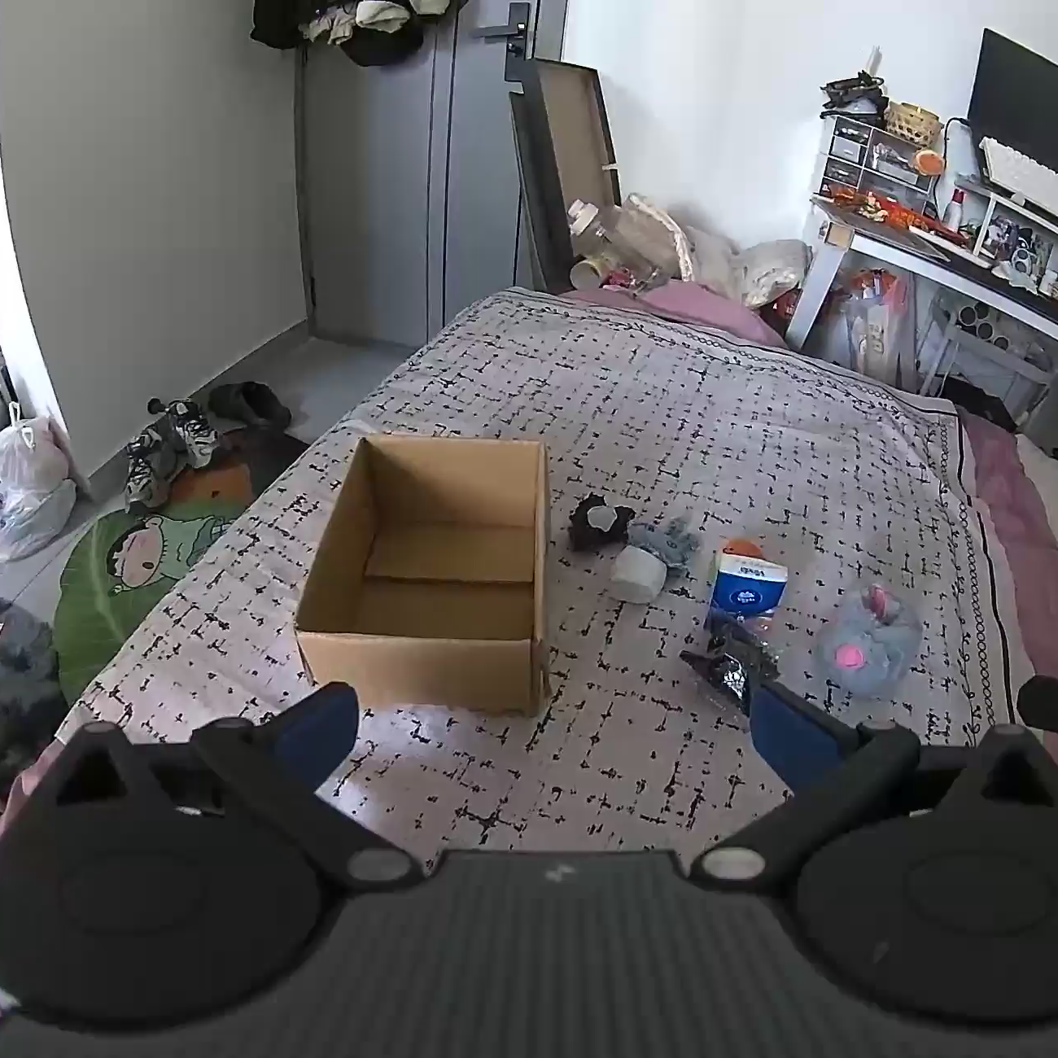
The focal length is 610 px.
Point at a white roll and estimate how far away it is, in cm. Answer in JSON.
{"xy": [637, 574], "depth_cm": 47.2}
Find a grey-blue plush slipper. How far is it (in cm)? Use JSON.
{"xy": [868, 640], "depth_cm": 38.9}
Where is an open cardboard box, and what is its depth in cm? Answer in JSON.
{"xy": [434, 570], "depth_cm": 49.1}
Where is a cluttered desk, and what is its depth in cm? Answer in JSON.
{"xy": [1012, 268], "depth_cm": 76.2}
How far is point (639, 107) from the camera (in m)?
1.078
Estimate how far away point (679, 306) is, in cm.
94.9
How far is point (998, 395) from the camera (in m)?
1.147
